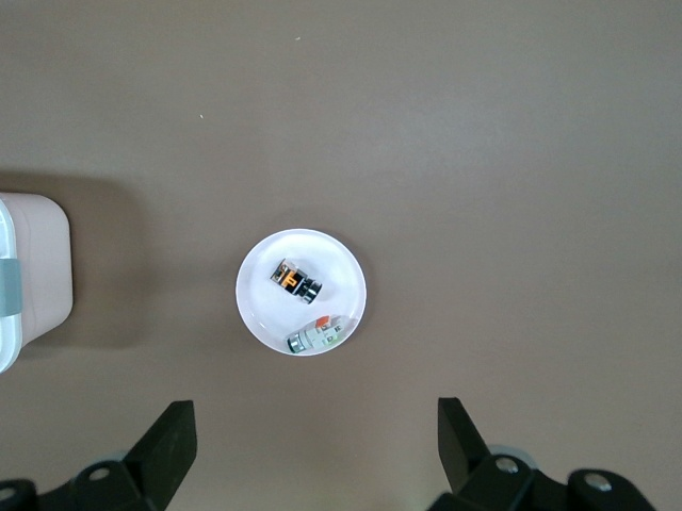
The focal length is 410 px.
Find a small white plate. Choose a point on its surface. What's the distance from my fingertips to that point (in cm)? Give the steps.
Where the fingertips would meet: at (316, 407), depth ≈ 16.4 cm
Small white plate: at (261, 320), depth ≈ 59.7 cm
Forward = object depth - fingertip depth = 59.7 - 16.4 = 43.3 cm
Right of the fingertips ≈ -10.8 cm
Down from the fingertips ≈ 3.3 cm
Straight-line distance = sqrt(forward^2 + right^2 + down^2) = sqrt(43.3^2 + (-10.8)^2 + 3.3^2) = 44.7 cm
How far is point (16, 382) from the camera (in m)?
0.633
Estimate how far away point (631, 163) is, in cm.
55.9
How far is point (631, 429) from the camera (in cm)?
61.8
